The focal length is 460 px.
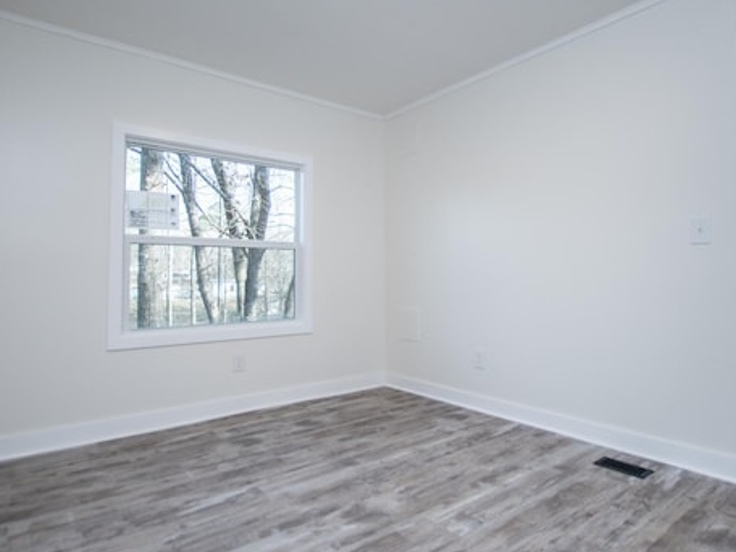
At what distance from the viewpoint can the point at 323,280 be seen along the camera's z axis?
157 inches

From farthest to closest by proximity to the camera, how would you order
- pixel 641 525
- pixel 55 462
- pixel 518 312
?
pixel 518 312
pixel 55 462
pixel 641 525

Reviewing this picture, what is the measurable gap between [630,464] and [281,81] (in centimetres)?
347

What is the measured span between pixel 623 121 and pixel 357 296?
8.28 feet

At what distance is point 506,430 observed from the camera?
296 centimetres

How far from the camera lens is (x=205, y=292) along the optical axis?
3508 mm

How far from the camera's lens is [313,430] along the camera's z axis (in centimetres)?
308

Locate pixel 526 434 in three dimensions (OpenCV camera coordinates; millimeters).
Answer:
(1008, 996, 2861)

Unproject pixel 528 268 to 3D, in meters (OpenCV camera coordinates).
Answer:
(1.11, -0.05, 3.07)

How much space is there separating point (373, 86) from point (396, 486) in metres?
2.93

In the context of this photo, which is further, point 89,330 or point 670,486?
point 89,330

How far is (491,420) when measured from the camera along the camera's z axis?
317 centimetres

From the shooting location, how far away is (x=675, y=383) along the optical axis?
7.72 ft

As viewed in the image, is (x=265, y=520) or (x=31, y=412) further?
(x=31, y=412)

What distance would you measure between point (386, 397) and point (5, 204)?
2.89 m

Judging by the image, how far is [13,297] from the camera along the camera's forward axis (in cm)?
271

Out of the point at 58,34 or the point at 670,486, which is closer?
the point at 670,486

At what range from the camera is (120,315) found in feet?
9.99

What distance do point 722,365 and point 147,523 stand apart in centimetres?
272

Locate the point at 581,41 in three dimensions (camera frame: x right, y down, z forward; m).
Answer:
(1.35, -1.48, 2.75)

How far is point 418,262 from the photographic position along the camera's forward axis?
3995mm

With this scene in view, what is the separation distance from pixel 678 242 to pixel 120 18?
3407 mm

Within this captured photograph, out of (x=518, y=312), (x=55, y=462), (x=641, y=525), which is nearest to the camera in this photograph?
(x=641, y=525)
